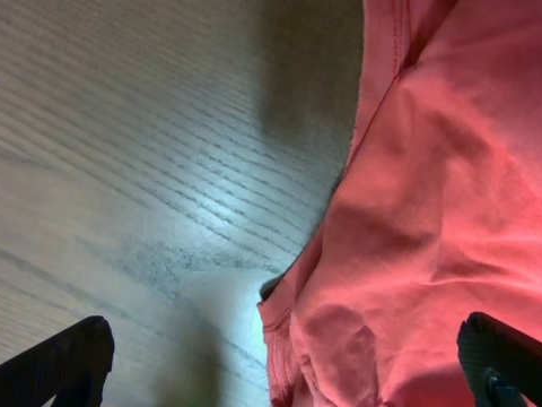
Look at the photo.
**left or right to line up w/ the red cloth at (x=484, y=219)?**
Right

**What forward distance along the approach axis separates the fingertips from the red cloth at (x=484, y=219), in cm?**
Around 8.1 cm

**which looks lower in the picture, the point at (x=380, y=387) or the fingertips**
The point at (x=380, y=387)

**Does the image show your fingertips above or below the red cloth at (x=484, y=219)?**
Below

